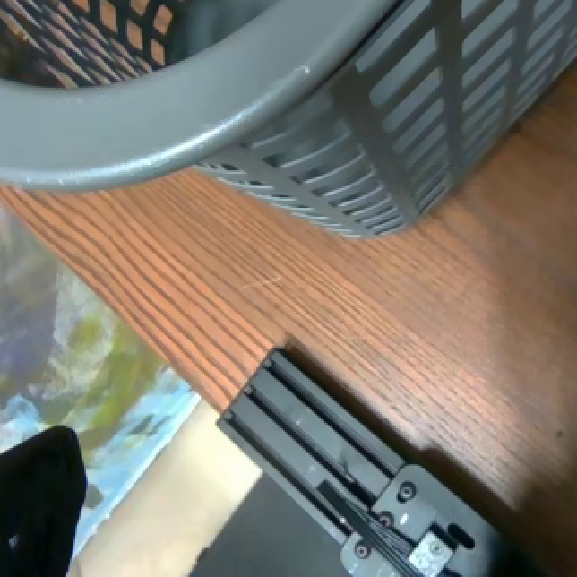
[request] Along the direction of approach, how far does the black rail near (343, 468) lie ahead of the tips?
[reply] 174 mm ahead.
